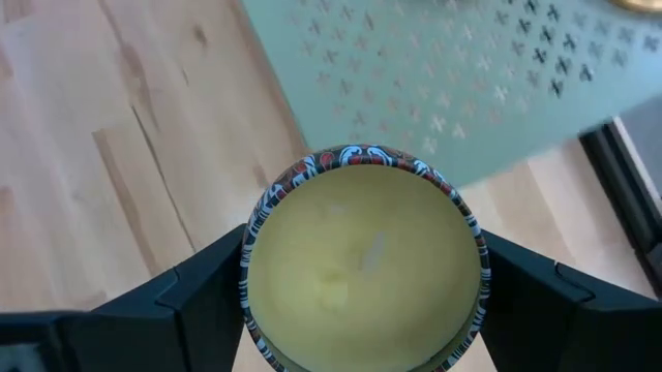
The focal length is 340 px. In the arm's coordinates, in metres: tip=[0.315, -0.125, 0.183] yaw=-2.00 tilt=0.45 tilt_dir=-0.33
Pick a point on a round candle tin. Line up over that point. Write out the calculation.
Round candle tin: at (364, 258)
Going straight down, the gripper lands at: (362, 241)
Gap right in the image ~ 0.000 m
Gap up in the image ~ -0.003 m
Image right, in the arm's axes = (cos(yaw), sin(yaw)) = (cos(-2.00), sin(-2.00)) = (-0.416, -0.909)
Image up, in the arm's axes = (-sin(yaw), cos(yaw)) = (0.909, -0.416)
Move = gap right * image right + gap up * image up = 0.000 * (-0.416, -0.909) + (-0.003) * (0.909, -0.416) = (-0.003, 0.001) m
New position = tip + move = (0.315, -0.125) + (-0.003, 0.001) = (0.312, -0.124) m
Length of the move = sqrt((-0.003)**2 + 0.001**2) = 0.003 m
Lined up already (within 0.02 m)? 0.003 < 0.02, so yes
